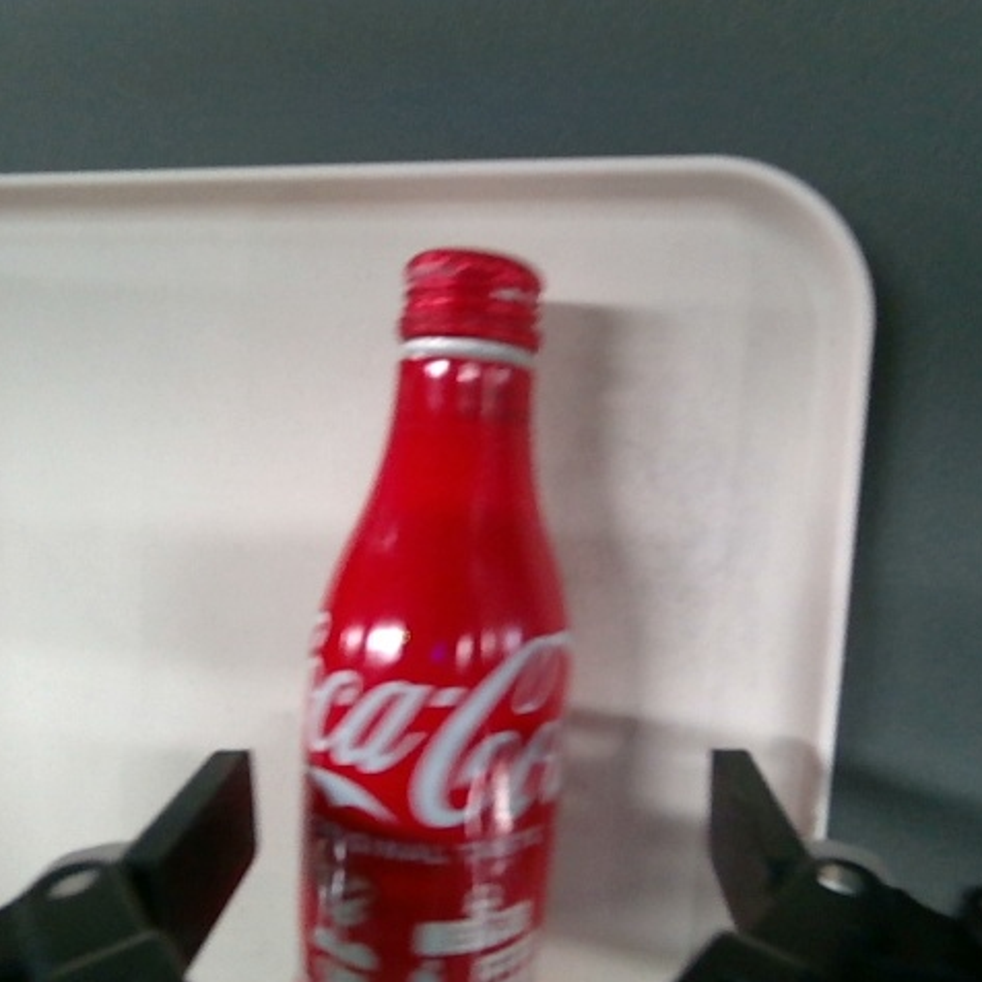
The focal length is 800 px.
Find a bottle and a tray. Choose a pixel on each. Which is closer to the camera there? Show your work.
Bottle: at (438, 688), depth: about 13.9 cm
Tray: at (126, 374), depth: about 21.8 cm
Depths: 13.9 < 21.8
Closer to the camera: bottle
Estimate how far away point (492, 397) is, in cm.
15.5
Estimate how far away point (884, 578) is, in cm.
17.2
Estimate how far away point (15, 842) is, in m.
0.226
